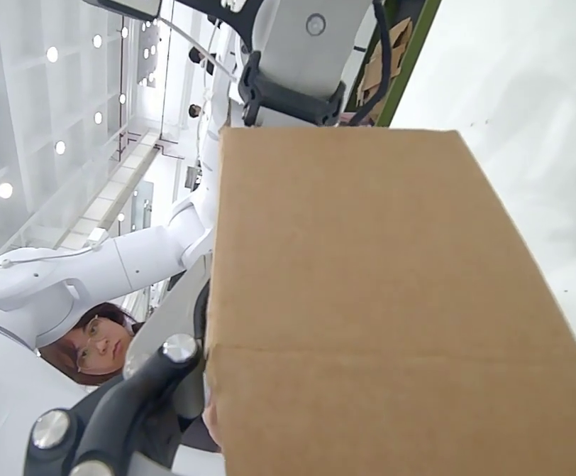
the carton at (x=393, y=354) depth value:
6.7 cm
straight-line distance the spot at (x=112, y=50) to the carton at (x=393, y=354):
777.6 cm
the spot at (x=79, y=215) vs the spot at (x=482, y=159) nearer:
The spot at (x=482, y=159)
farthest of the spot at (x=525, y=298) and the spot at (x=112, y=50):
The spot at (x=112, y=50)
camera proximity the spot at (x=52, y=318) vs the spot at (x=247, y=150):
The spot at (x=247, y=150)
